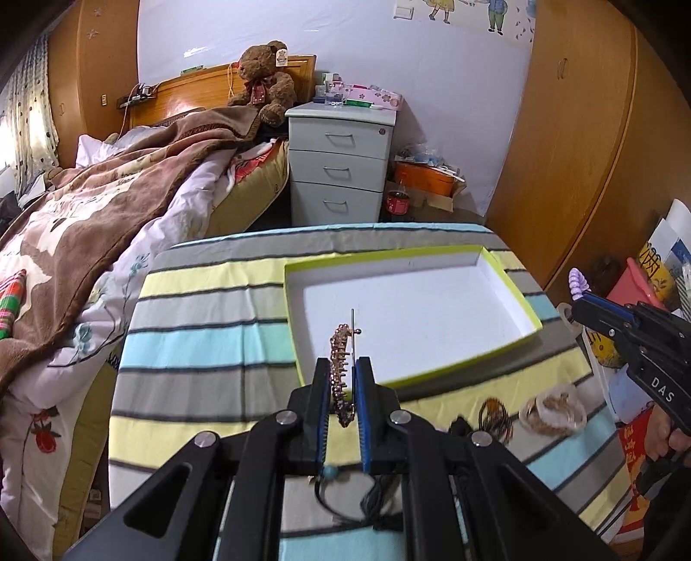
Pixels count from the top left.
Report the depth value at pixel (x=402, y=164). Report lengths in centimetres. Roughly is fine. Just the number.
110

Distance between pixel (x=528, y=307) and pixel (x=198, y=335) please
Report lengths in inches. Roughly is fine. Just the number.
15

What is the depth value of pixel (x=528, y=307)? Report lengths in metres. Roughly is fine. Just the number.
0.27

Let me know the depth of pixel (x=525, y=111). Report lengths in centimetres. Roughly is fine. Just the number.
78

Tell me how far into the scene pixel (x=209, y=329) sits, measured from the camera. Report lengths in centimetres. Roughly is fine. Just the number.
25

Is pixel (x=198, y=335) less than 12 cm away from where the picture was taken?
No

